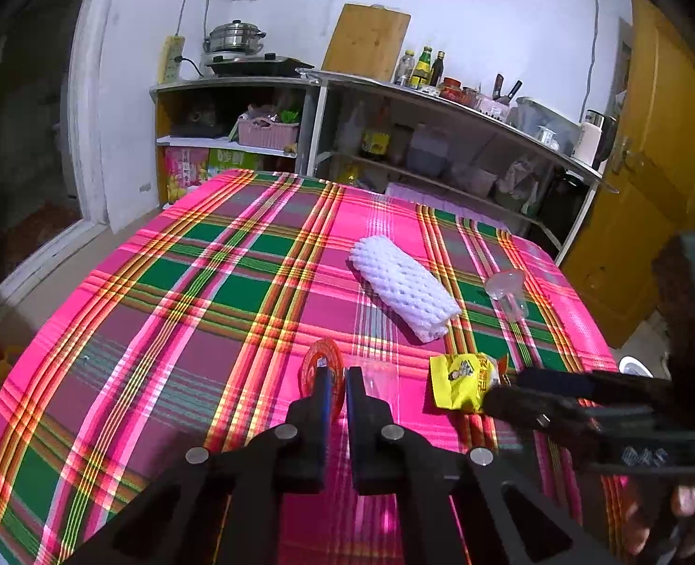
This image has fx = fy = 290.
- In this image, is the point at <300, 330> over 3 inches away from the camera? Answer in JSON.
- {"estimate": true}
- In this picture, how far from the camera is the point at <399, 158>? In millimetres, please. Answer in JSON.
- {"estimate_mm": 1156}
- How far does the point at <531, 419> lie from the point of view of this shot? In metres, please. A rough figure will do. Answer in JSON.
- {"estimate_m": 0.10}
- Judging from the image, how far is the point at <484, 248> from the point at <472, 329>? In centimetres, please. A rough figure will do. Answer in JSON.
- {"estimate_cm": 19}
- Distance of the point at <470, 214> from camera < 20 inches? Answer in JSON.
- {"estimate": false}
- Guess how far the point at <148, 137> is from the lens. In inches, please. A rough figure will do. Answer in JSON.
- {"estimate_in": 35}
